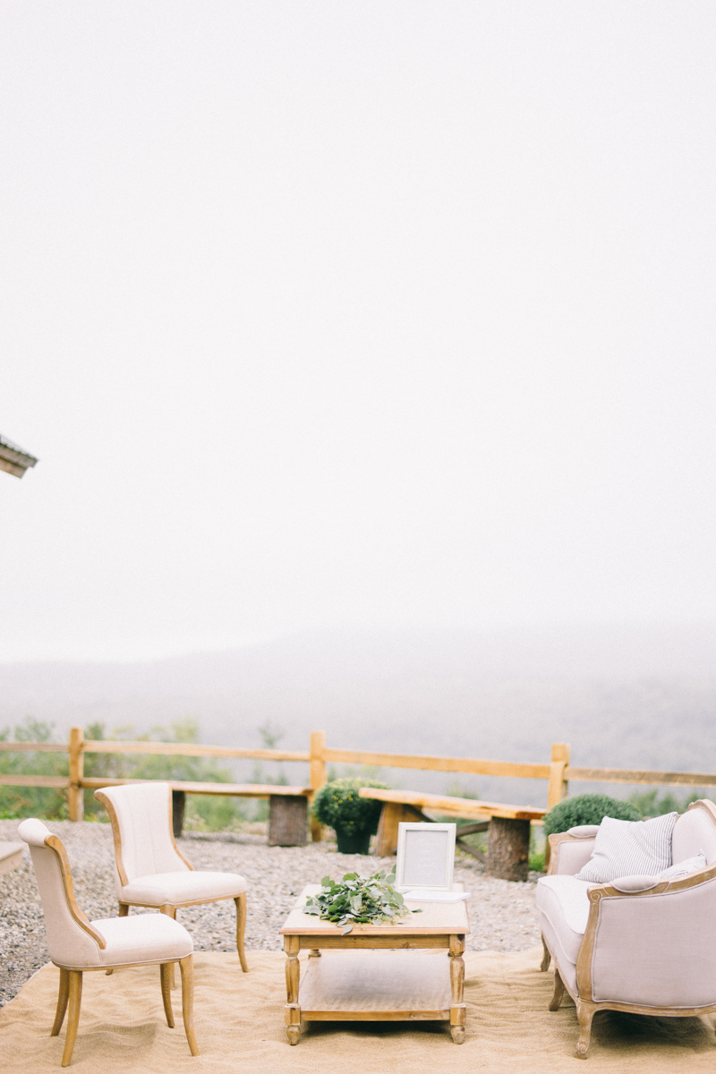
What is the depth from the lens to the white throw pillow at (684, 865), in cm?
338.5
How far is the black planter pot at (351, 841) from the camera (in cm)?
725.4
